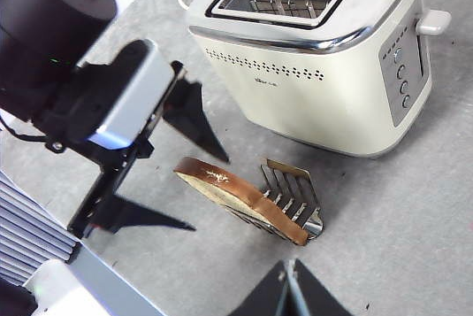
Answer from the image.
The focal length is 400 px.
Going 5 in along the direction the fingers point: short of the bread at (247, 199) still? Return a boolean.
true
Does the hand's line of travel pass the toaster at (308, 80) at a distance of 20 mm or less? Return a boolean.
false
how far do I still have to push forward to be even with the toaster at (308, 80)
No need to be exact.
around 12 in
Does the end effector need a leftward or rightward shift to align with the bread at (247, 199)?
left
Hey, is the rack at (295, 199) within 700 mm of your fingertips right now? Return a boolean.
true
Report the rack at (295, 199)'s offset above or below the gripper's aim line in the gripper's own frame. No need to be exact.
4 in down
